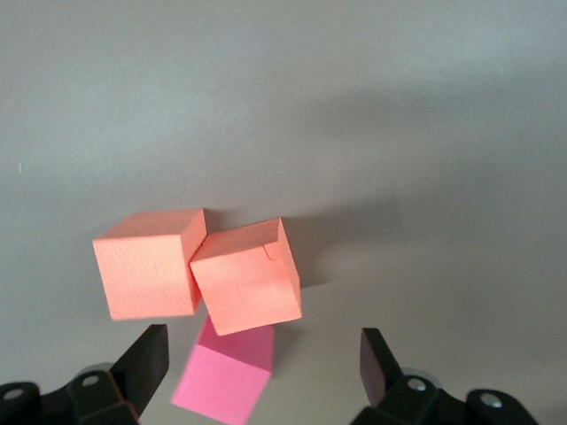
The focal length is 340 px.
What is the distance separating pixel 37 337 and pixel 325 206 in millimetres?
289

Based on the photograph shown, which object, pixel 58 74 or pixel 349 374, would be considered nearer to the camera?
pixel 58 74

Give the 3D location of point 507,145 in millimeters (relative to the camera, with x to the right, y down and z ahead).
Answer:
(171, -55, 263)

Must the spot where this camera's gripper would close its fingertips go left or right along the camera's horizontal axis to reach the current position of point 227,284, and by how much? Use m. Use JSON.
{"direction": "left", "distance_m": 0.030}

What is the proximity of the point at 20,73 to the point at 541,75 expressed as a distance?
38.0cm

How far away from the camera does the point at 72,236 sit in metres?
0.285

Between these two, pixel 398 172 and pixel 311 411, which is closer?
pixel 398 172

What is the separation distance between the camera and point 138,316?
238 mm

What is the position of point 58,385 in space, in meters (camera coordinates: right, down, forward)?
(-0.219, 0.164, 0.328)

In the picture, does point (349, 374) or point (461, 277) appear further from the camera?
point (349, 374)

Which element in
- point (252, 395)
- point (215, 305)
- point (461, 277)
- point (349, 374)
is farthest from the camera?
point (349, 374)

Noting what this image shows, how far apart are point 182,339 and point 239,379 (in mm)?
83

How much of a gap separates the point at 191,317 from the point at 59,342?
12.7cm

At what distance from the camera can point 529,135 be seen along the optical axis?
26.1cm

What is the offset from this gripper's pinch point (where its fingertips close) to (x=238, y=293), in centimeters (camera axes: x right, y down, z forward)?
(-2.2, -1.0, 7.0)

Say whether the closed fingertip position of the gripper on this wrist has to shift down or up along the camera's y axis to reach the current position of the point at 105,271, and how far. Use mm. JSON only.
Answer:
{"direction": "up", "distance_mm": 25}

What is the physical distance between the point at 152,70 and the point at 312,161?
5.31 inches

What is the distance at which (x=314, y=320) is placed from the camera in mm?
307

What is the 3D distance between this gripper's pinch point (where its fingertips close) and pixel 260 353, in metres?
0.117

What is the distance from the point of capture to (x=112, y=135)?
262mm

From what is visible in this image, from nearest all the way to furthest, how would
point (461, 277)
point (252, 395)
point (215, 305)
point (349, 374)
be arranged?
point (215, 305) < point (252, 395) < point (461, 277) < point (349, 374)

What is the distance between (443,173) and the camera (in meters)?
0.269

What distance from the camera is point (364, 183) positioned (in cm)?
27.2

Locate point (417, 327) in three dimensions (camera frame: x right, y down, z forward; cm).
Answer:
(11.9, 10.0, 30.9)

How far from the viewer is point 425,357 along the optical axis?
31.8 centimetres

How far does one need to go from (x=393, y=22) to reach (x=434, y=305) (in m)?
0.231

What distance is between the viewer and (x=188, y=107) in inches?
10.07
